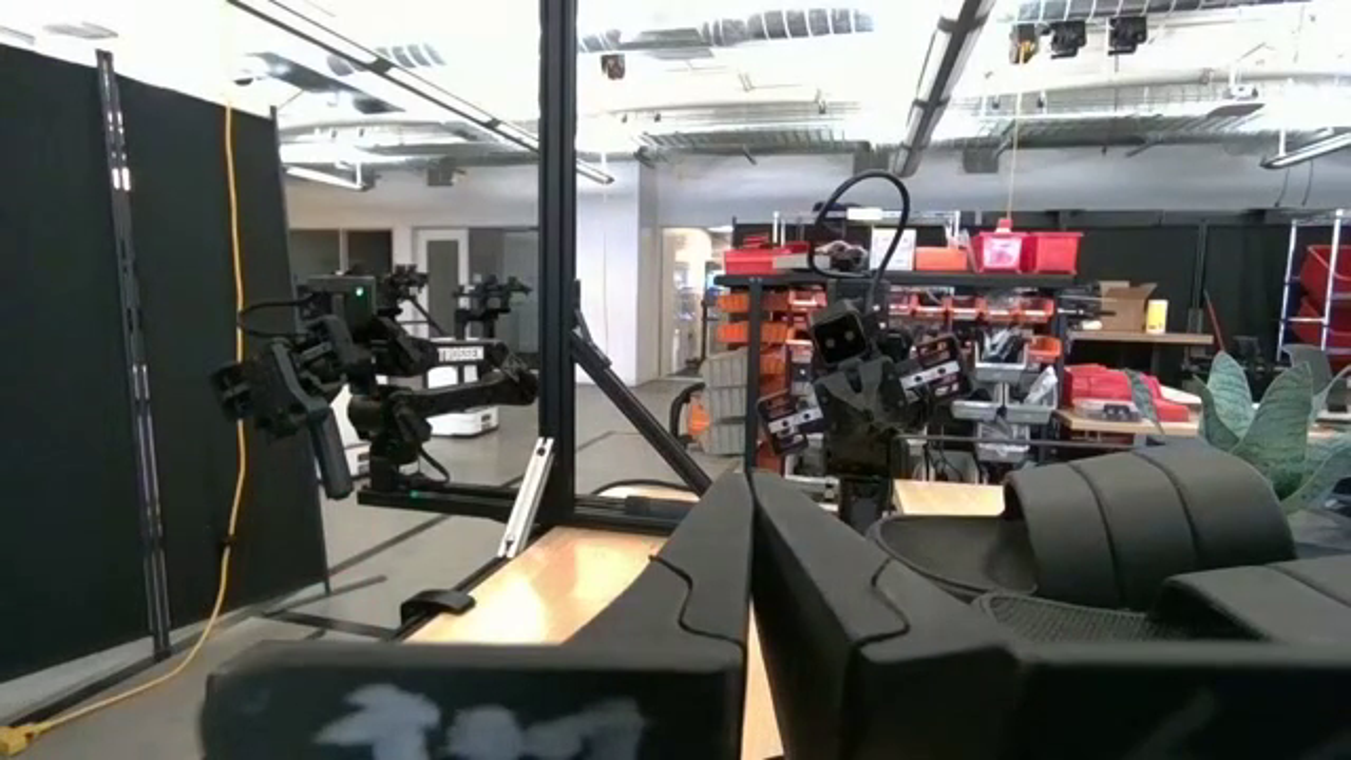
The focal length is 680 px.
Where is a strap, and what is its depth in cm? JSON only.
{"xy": [1048, 495], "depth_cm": 25.6}
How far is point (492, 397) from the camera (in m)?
0.889
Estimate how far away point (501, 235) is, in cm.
499.8
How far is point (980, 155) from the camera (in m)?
4.609
